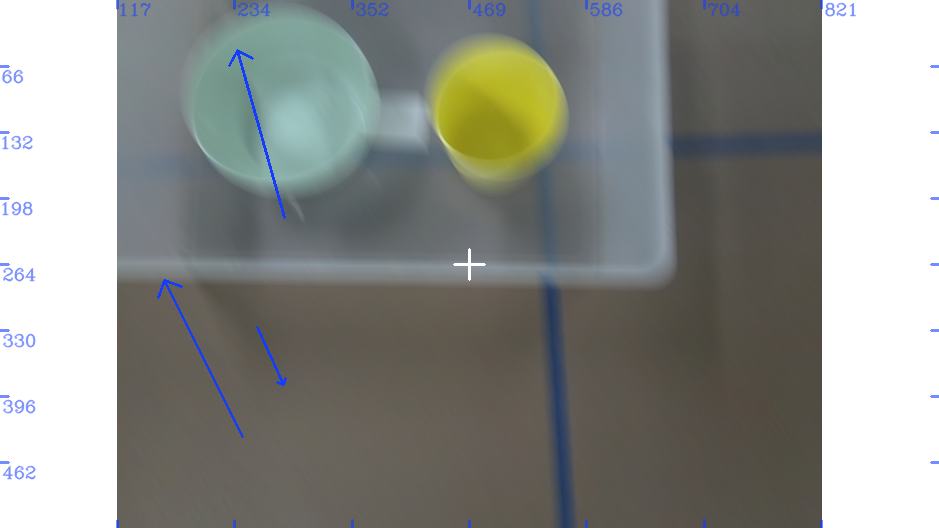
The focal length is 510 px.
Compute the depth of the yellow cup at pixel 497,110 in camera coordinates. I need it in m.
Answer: 0.362 meters.
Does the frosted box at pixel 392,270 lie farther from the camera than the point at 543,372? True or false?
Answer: False.
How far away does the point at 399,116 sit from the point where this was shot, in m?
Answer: 0.377 meters.
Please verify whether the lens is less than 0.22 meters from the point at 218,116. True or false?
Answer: False.
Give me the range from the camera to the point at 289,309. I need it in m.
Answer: 0.363 meters.
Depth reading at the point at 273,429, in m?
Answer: 0.356 meters.
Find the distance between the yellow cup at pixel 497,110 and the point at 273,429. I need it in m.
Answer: 0.273 meters.
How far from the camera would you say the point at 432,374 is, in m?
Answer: 0.362 meters.
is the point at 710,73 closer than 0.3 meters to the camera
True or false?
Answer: False.
